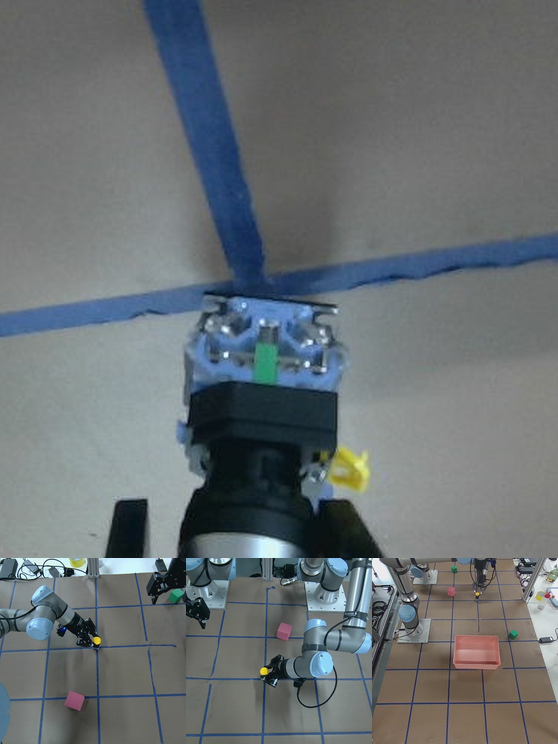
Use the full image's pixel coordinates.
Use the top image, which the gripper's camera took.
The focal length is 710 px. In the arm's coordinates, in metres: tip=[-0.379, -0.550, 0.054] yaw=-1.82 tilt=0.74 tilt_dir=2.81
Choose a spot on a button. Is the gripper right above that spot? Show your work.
Button: at (264, 409)
Spot straight below the gripper: (235, 532)
Offset right in the picture ≈ 0.005 m
Offset up in the picture ≈ 0.024 m
Picture right, in the arm's axes = (cos(yaw), sin(yaw)) = (cos(-1.82), sin(-1.82)) = (-0.247, -0.969)
Picture up, in the arm's axes = (-sin(yaw), cos(yaw)) = (0.969, -0.247)
Move = offset right * picture right + offset up * picture up = 0.005 * (-0.247, -0.969) + 0.024 * (0.969, -0.247) = (0.022, -0.011) m
New position = tip + move = (-0.379, -0.550) + (0.022, -0.011) = (-0.357, -0.561) m
Length of the move = sqrt(0.022^2 + (-0.011)^2) = 0.025 m
Lined up (within 0.02 m)? 0.025 >= 0.02, so no
